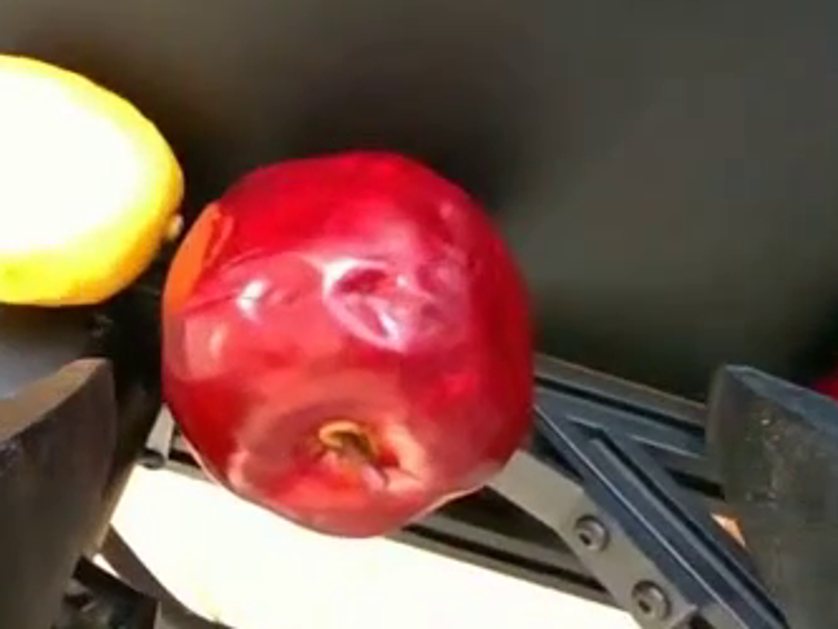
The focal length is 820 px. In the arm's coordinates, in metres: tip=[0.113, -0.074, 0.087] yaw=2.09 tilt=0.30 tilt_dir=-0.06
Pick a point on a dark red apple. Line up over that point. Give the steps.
Dark red apple: pixel (348, 340)
Going straight down, the gripper lands at: (397, 308)
Error right in the image ≈ -0.006 m
Error up in the image ≈ -0.003 m
Image right, in the arm's axes = (cos(yaw), sin(yaw)) = (cos(2.09), sin(2.09)) = (-0.496, 0.868)
Image up, in the arm's axes = (-sin(yaw), cos(yaw)) = (-0.868, -0.496)
Move = error right * image right + error up * image up = -0.006 * (-0.496, 0.868) + (-0.003) * (-0.868, -0.496) = (0.006, -0.004) m
New position = tip + move = (0.113, -0.074) + (0.006, -0.004) = (0.119, -0.078) m
Distance to move = sqrt(0.006^2 + (-0.004)^2) = 0.007 m
Lined up to begin with (within 0.02 m)? 0.007 < 0.02, so yes
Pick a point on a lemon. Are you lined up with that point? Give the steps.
Lemon: pixel (8, 177)
Going straight down, the gripper lands at: (397, 308)
Error right in the image ≈ -0.084 m
Error up in the image ≈ -0.004 m
Image right, in the arm's axes = (cos(yaw), sin(yaw)) = (cos(2.09), sin(2.09)) = (-0.496, 0.868)
Image up, in the arm's axes = (-sin(yaw), cos(yaw)) = (-0.868, -0.496)
Move = error right * image right + error up * image up = -0.084 * (-0.496, 0.868) + (-0.004) * (-0.868, -0.496) = (0.045, -0.071) m
New position = tip + move = (0.113, -0.074) + (0.045, -0.071) = (0.158, -0.145) m
Distance to move = sqrt(0.045^2 + (-0.071)^2) = 0.084 m
Lined up (within 0.02 m)? 0.084 >= 0.02, so no
